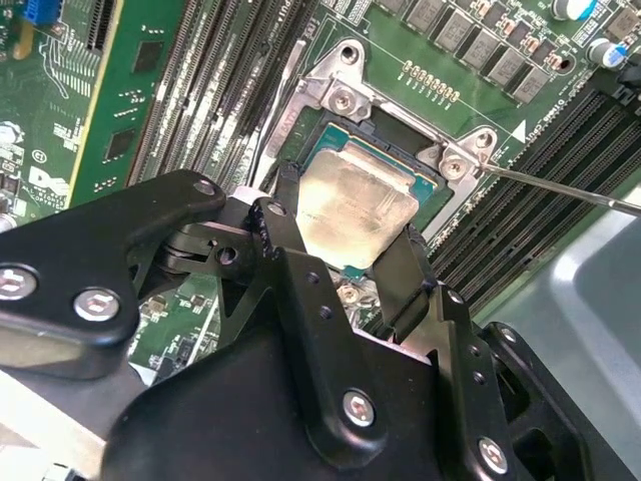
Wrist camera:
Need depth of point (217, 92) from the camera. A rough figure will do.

The camera is 13 centimeters from point (217, 92).

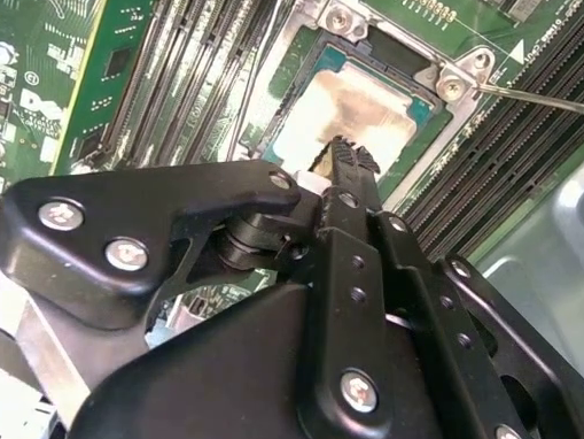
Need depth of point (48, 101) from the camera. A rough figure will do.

The camera is 17 centimeters from point (48, 101).

